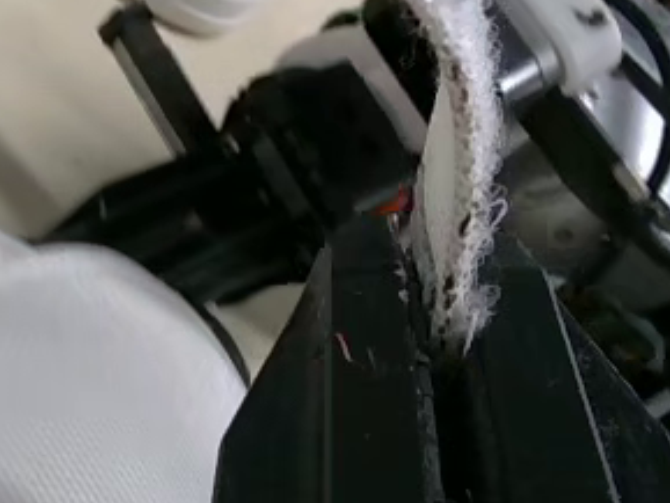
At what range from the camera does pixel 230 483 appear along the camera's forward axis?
6.4cm

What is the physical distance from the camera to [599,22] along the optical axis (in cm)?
18.8

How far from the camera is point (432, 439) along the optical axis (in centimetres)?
6.3

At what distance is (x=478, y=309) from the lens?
0.237 feet

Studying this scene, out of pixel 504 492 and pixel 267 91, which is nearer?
pixel 504 492

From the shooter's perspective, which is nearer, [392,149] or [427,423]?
[427,423]

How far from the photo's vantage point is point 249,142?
21.1cm

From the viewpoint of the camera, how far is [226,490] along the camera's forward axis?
63 millimetres

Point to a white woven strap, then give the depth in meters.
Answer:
[453,59], 0.071 meters

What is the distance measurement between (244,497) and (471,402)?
18 mm

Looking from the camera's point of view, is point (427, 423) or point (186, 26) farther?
point (186, 26)

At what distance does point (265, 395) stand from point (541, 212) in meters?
0.219

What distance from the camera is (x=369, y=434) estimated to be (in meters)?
0.063

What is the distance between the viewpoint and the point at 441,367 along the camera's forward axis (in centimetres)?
7.2

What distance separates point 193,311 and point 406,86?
7.1cm

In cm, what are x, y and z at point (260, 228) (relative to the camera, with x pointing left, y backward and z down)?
(1.7, -21.4, -0.6)

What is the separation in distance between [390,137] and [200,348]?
0.210 ft

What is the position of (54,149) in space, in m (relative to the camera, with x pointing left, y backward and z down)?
(0.085, -0.273, -0.031)
